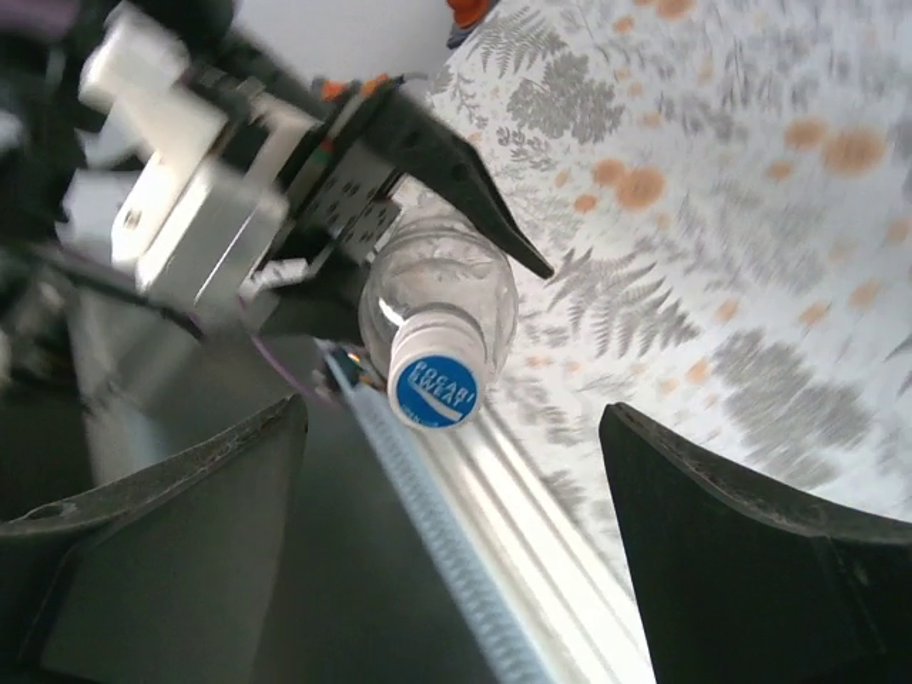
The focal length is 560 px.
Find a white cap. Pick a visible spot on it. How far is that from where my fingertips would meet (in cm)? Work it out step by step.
Where the fingertips would meet: pixel (452, 412), depth ≈ 14.9 cm
White cap: pixel (438, 369), depth ≈ 16.5 cm
Forward = object depth - fingertip depth = 16.5 - 14.9 = 1.6 cm
Right of the fingertips ≈ -0.4 cm
Down from the fingertips ≈ -1.0 cm
Straight-line distance = sqrt(forward^2 + right^2 + down^2) = sqrt(1.6^2 + (-0.4)^2 + (-1.0)^2) = 1.9 cm
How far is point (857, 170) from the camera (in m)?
0.453
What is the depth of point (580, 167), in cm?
59.6
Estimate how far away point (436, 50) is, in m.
0.820
